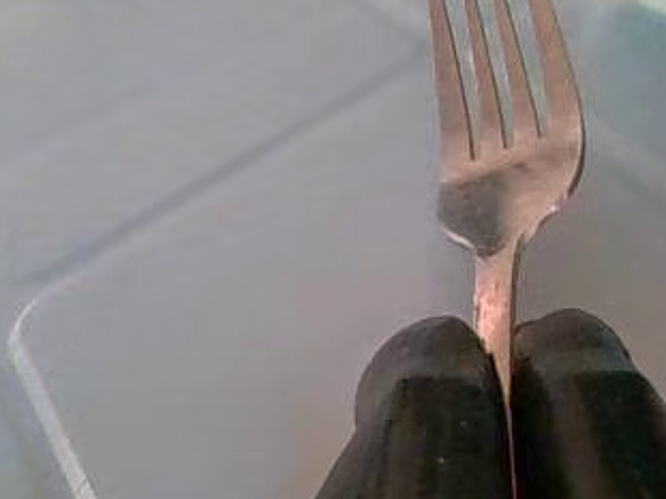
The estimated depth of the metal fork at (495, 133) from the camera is 14 centimetres.
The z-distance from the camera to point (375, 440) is 7 centimetres.
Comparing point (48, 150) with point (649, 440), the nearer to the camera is point (649, 440).
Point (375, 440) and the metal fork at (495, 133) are 8 centimetres apart.
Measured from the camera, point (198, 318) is 14 centimetres away.
